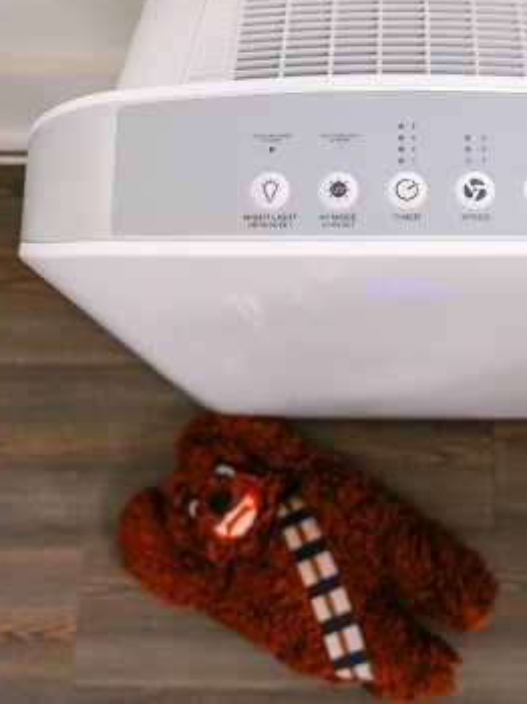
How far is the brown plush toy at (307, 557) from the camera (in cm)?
98.5
